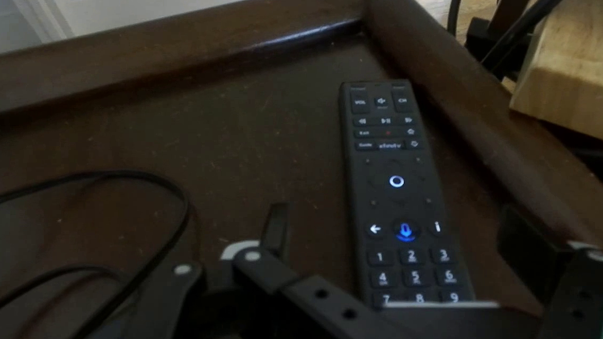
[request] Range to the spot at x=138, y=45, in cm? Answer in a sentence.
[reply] The spot at x=138, y=45 is at a depth of 25.7 centimeters.
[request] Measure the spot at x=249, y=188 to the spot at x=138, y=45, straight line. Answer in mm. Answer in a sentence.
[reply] The distance of the spot at x=249, y=188 from the spot at x=138, y=45 is about 126 millimeters.
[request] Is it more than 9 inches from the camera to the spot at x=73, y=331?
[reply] no
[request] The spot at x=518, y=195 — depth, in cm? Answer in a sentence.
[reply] The spot at x=518, y=195 is at a depth of 19.5 centimeters.
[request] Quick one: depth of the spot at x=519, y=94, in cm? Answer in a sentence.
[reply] The spot at x=519, y=94 appears at a camera distance of 19.0 centimeters.
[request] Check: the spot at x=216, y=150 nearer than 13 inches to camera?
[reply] yes
